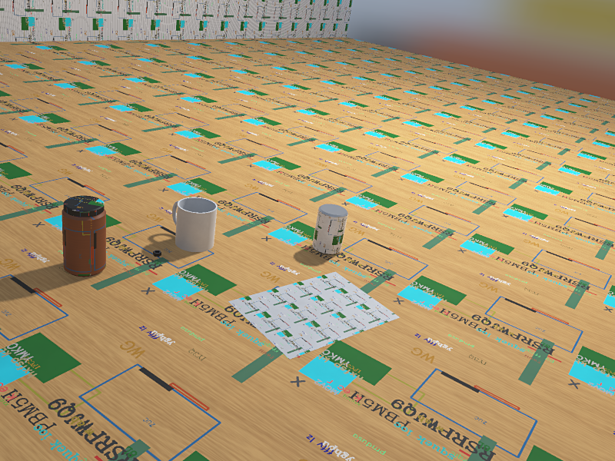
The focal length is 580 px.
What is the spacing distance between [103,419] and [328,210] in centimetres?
73.5

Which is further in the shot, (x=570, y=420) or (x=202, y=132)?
(x=202, y=132)

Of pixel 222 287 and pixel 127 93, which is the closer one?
pixel 222 287

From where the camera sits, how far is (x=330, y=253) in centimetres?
143.1

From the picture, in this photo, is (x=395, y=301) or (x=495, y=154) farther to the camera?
(x=495, y=154)

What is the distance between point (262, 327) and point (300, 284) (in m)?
0.195

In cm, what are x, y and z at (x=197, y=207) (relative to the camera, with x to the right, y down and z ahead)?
(-26.5, -5.7, 139.1)

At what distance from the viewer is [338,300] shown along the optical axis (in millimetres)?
1249

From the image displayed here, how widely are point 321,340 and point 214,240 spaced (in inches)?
16.52

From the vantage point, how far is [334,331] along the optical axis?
113.9 centimetres

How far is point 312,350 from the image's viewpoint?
3.518 ft

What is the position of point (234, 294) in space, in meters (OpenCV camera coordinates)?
(-0.154, 0.134, 1.206)

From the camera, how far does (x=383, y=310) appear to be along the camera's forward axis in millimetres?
1240

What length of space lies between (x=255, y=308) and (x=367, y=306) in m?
0.246

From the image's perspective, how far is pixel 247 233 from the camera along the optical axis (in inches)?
58.01

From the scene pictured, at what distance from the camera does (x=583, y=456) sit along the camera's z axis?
0.928m

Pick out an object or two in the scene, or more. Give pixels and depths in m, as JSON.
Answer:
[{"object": "can", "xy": [330, 229], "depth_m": 1.401}, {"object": "jar", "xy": [84, 236], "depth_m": 1.136}, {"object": "mug", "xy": [194, 224], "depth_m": 1.314}]

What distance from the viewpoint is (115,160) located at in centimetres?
180.2
